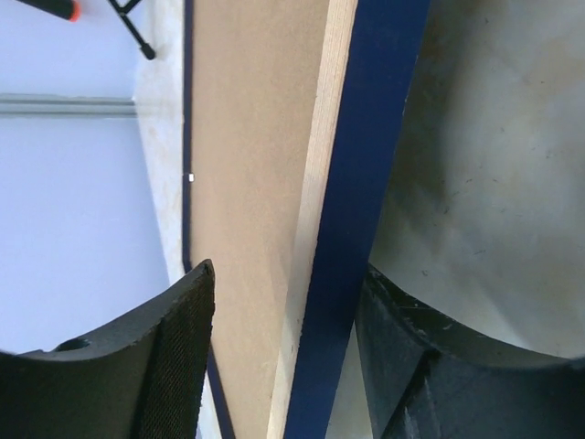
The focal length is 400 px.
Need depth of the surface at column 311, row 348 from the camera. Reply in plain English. The range from the camera to the surface at column 311, row 348 is 0.132 meters.
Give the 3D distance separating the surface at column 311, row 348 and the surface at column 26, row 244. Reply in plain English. The actual distance between the surface at column 311, row 348 and the surface at column 26, row 244 is close to 0.693 meters.
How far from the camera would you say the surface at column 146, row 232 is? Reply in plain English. From the viewpoint of this photo, the surface at column 146, row 232 is 0.741 meters away.
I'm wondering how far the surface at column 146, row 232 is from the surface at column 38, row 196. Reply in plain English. The real-world distance between the surface at column 38, row 196 and the surface at column 146, row 232 is approximately 0.198 meters.
